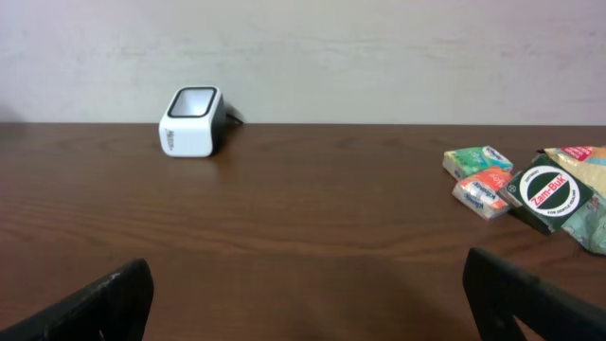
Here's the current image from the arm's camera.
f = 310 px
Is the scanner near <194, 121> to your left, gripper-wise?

Yes.

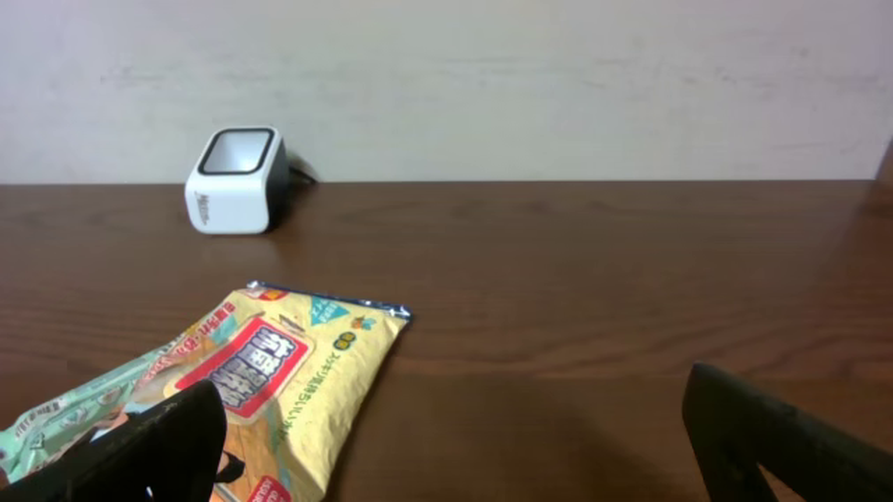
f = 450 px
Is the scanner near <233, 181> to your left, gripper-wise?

Yes.

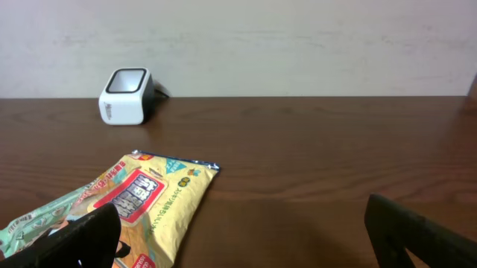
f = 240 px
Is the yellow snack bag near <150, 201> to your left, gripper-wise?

Yes.

